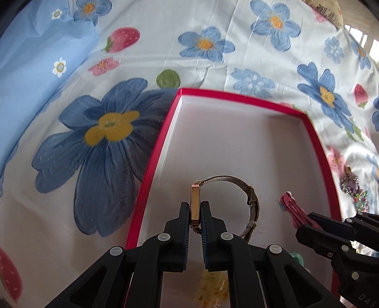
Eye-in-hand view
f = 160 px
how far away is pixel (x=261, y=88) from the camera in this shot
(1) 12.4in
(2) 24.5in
1

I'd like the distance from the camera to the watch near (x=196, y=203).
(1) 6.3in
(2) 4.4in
2

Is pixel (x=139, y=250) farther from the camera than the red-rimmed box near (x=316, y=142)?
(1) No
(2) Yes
1

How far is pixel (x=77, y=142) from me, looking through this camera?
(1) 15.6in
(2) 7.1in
2

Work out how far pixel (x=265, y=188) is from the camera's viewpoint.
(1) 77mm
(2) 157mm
2

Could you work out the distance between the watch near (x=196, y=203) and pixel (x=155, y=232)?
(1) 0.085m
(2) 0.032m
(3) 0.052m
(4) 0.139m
3

